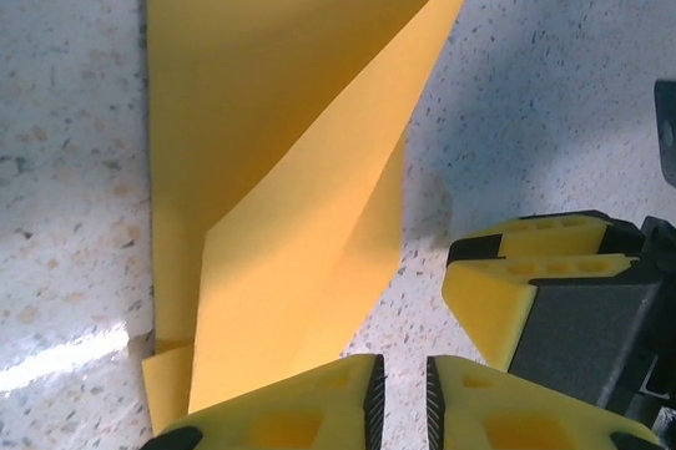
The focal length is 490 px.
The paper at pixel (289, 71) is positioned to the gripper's left.
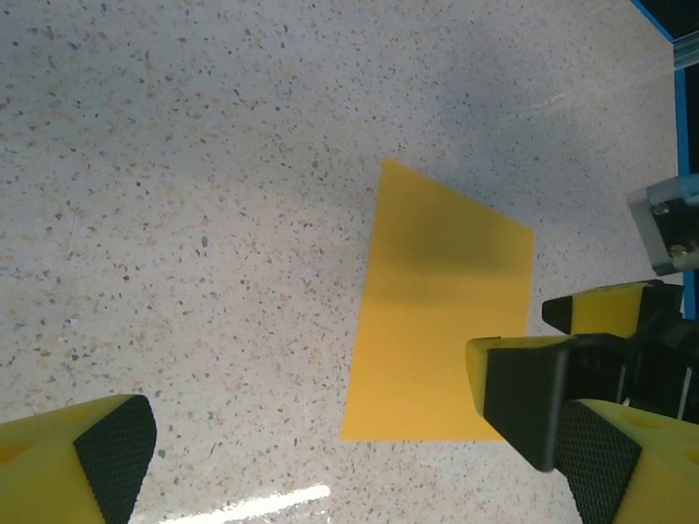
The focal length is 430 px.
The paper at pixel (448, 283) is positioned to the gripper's right.
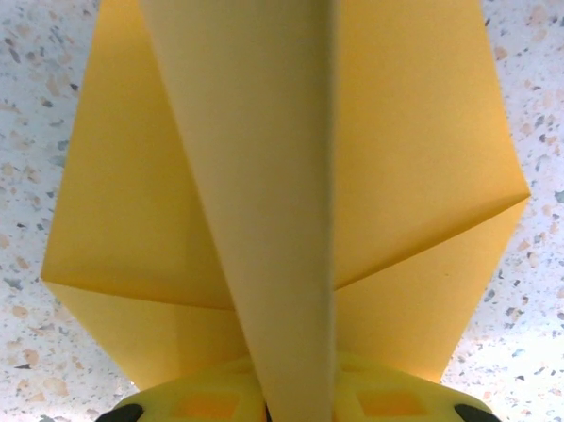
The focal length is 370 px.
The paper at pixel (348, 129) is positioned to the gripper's right.
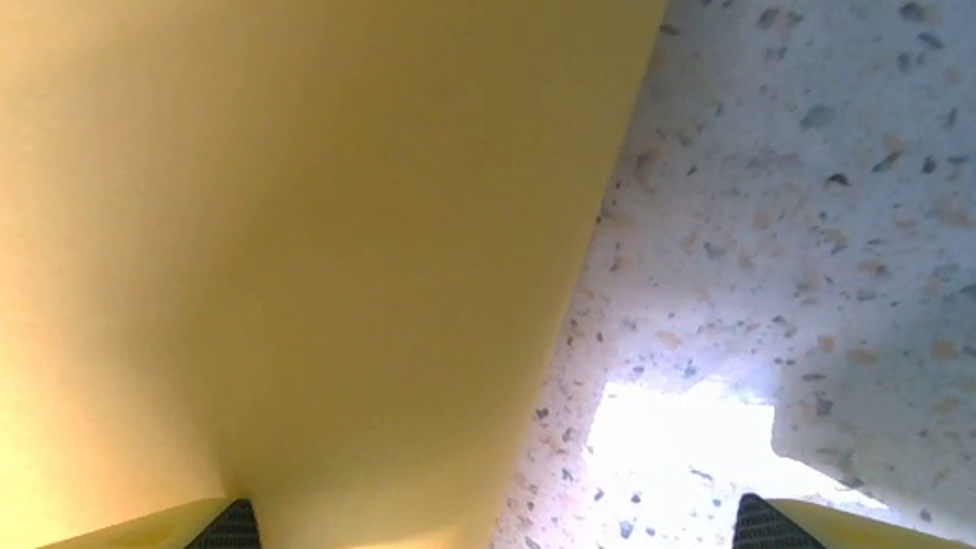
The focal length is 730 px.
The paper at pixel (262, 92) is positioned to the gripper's left.
